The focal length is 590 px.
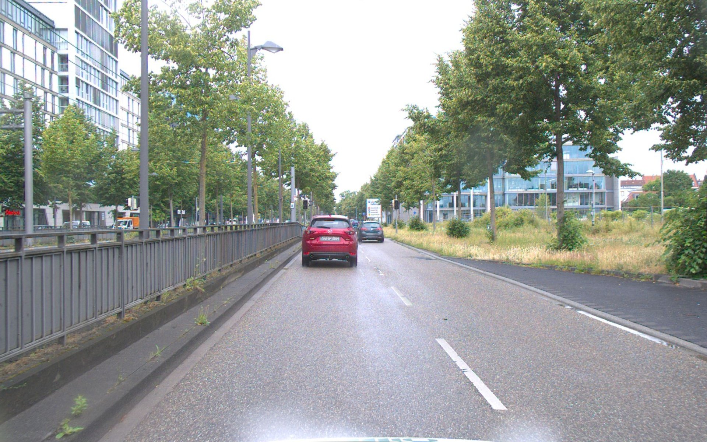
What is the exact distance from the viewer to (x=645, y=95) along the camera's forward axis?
15874mm

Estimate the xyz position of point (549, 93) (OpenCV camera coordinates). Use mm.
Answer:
(7312, -4558, 22845)

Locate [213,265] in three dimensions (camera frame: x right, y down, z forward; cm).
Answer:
(-281, 88, 1150)

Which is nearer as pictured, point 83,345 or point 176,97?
point 83,345

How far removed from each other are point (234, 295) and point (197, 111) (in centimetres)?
355

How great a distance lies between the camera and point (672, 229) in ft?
44.4

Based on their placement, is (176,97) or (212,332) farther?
(176,97)

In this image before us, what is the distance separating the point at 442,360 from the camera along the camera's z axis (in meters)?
6.58

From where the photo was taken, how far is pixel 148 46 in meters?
7.83

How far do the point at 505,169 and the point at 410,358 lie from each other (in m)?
26.2

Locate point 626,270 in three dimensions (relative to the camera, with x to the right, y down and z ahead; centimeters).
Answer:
(664, 125, 1478)

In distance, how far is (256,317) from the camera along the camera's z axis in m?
9.53

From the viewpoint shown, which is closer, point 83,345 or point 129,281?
point 83,345

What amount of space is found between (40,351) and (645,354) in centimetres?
632

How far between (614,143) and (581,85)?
350cm

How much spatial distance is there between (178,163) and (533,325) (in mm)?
47184

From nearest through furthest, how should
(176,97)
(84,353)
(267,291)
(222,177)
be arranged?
(84,353) → (176,97) → (267,291) → (222,177)

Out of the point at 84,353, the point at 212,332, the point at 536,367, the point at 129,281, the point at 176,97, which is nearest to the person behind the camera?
the point at 84,353

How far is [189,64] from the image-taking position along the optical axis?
11.8m

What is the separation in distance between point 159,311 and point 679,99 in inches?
453

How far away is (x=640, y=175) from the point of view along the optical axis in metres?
23.1

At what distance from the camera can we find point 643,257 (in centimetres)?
1506

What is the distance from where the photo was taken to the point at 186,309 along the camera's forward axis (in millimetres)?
8754
